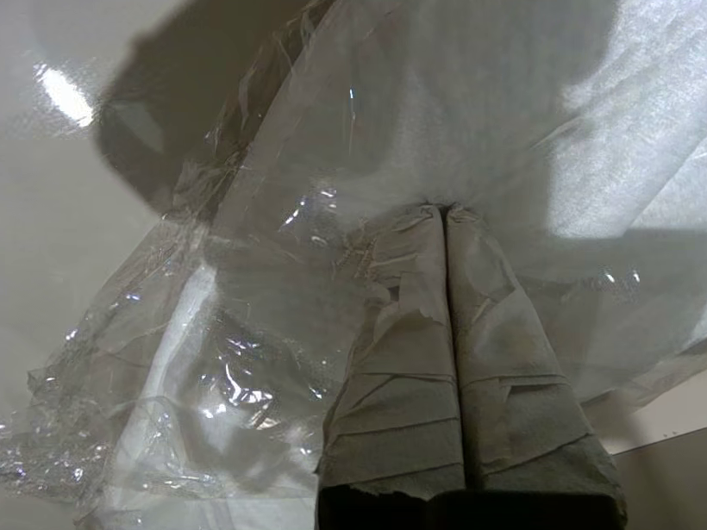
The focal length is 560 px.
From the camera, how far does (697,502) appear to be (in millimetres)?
161

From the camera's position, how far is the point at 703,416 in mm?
170

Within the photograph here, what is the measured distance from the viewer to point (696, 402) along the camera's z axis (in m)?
0.172

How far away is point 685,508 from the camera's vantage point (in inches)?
6.45
